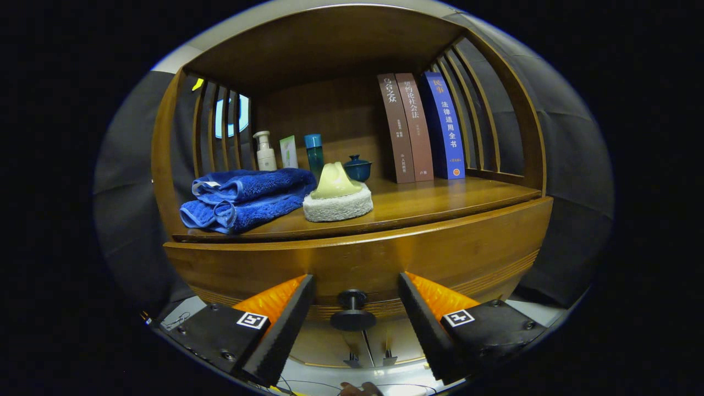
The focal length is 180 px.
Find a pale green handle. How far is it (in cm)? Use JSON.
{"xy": [335, 183], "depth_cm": 17.3}
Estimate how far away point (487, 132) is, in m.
0.231
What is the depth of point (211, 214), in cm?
15.8
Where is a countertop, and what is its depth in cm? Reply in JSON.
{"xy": [440, 203], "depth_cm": 16.9}
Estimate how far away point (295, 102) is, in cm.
42.0
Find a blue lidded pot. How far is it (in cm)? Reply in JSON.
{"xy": [358, 168], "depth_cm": 35.4}
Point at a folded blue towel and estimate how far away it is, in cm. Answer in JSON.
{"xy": [247, 198], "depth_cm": 17.8}
